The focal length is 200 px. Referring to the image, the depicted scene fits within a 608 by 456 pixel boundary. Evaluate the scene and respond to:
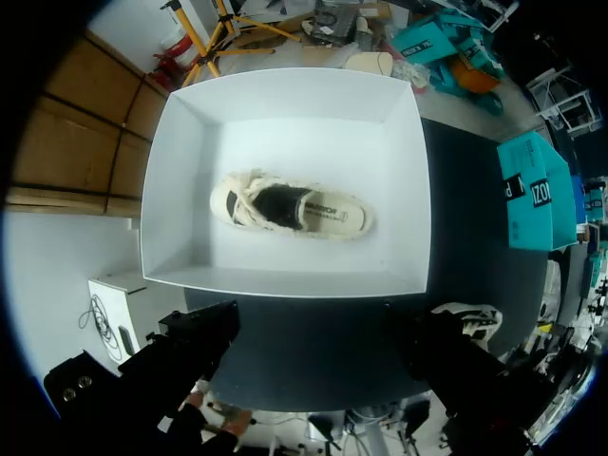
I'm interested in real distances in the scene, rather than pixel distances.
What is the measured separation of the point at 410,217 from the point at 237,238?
0.288 metres

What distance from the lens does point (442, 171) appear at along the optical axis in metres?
0.343

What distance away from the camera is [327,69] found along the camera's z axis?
8.01 inches

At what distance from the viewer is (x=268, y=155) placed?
13.52 inches

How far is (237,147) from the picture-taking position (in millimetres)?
344

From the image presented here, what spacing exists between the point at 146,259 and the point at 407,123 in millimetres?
429

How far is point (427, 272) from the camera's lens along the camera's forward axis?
20.4 centimetres

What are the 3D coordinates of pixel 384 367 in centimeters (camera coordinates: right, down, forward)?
(16.2, 28.9, 34.6)

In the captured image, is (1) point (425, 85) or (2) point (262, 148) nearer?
(2) point (262, 148)

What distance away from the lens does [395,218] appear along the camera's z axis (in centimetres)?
30.8

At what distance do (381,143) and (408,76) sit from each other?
49.93 inches

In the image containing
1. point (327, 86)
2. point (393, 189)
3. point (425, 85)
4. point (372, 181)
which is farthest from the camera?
point (425, 85)

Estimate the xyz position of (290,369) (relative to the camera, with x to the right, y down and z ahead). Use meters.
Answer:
(-0.041, 0.280, 0.349)

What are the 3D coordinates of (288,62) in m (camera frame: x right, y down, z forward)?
(-0.157, -1.237, 1.040)

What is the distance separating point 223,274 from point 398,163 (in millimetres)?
327

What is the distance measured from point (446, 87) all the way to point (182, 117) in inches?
69.88

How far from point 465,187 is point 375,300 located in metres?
0.320

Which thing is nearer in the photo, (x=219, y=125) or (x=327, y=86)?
(x=327, y=86)

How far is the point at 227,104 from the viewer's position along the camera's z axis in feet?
0.917

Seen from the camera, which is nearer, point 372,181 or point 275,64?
point 372,181

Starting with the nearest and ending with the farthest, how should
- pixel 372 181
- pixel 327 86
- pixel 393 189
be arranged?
pixel 327 86, pixel 393 189, pixel 372 181

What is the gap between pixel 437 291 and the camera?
344 millimetres

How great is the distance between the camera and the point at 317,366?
34.8cm
